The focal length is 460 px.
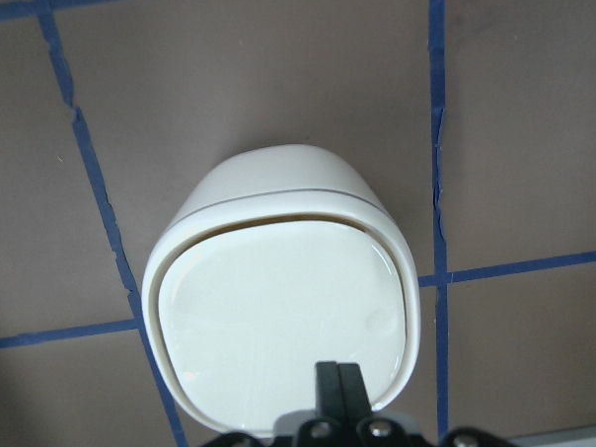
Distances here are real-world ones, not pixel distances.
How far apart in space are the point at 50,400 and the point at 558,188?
0.454 meters

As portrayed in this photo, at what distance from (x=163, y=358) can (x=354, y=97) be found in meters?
0.202

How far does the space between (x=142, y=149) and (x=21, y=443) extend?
0.312m

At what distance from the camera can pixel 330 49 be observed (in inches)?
11.61

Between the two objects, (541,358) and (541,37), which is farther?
(541,358)

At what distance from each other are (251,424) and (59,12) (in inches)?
10.54

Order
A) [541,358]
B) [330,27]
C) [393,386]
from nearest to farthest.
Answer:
1. [393,386]
2. [330,27]
3. [541,358]

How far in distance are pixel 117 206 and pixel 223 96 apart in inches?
4.41

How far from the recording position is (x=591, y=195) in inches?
13.42

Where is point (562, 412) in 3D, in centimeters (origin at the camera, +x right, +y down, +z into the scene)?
(25.3, 18.1, 42.9)

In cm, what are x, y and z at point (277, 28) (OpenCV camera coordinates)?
(-1.3, -12.4, 28.9)

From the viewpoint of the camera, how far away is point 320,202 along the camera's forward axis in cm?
20.1

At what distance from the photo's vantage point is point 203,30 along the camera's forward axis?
0.943 ft

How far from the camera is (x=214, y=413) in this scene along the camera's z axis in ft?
0.775

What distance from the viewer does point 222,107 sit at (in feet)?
1.008

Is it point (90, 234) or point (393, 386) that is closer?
point (393, 386)

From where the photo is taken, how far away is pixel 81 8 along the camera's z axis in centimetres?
28.0

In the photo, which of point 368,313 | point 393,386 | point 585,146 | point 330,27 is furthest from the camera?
point 585,146

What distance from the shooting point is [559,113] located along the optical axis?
31.6 cm

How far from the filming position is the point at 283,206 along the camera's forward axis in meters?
0.201

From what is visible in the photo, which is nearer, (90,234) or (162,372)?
(162,372)

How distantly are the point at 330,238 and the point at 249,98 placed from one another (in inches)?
5.85

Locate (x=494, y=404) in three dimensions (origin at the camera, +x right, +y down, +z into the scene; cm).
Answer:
(18.4, 16.9, 42.1)
